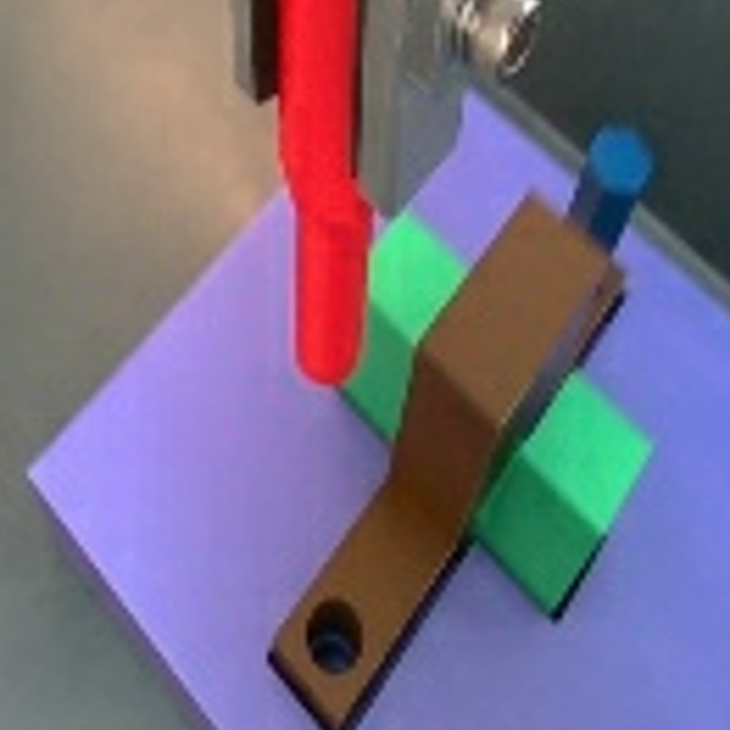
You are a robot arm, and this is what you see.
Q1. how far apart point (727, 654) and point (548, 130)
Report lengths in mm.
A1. 231

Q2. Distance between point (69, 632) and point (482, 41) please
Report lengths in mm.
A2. 287

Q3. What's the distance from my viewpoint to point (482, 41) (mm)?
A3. 116

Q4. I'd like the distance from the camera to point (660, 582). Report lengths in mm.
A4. 322

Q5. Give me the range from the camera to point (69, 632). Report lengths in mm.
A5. 344

